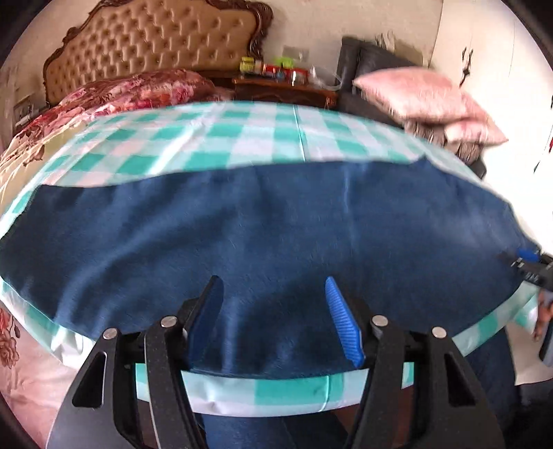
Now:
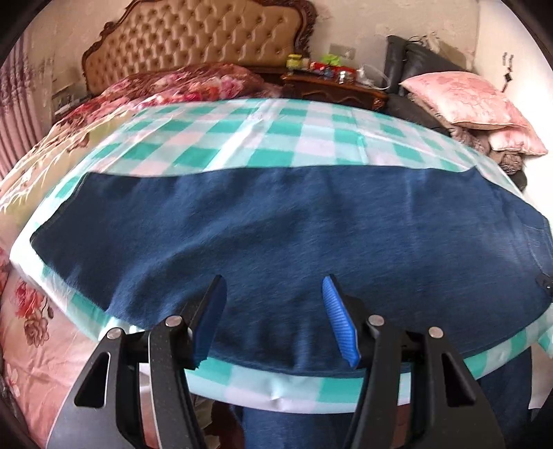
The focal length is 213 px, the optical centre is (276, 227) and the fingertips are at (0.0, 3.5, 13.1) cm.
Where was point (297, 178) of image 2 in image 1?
[228, 178]
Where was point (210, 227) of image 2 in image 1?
[142, 232]
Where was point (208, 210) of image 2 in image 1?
[141, 216]
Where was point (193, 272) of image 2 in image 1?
[125, 278]
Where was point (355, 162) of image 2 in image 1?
[294, 158]
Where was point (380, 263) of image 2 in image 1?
[311, 257]
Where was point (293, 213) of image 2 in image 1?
[220, 213]
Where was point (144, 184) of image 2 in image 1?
[87, 194]
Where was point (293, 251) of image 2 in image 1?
[219, 250]
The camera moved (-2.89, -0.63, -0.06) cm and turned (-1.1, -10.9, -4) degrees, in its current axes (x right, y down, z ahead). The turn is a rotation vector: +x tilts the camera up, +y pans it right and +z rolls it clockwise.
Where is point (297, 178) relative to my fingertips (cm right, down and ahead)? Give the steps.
Same point in image 1: (228, 178)
Lens distortion: too large to triangulate
Depth by eye ≈ 23.2 cm
Right of the camera = (x - centre x) · depth / focal length = (297 - 276) · 23.2 / 213 = 2.3 cm
Down from the camera = (y - centre y) · depth / focal length = (178 - 227) · 23.2 / 213 = -5.3 cm
Offset = (right, down, depth) - fingertips = (2.3, -5.3, 23.2) - (0.0, 3.5, 13.1) = (2.3, -8.8, 10.1) cm
If I closed now, would that point be between the fingertips? no
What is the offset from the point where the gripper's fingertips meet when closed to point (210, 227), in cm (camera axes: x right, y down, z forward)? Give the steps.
Same point in image 1: (142, 232)
Lens distortion: too large to triangulate
Depth by eye ≈ 18.8 cm
Right of the camera ≈ -6.0 cm
Down from the camera ≈ 0.0 cm
Offset = (right, down, depth) - fingertips = (-6.0, 0.0, 18.8) - (0.0, 3.5, 13.1) = (-6.0, -3.5, 5.7) cm
If I closed now, would that point be between the fingertips? no
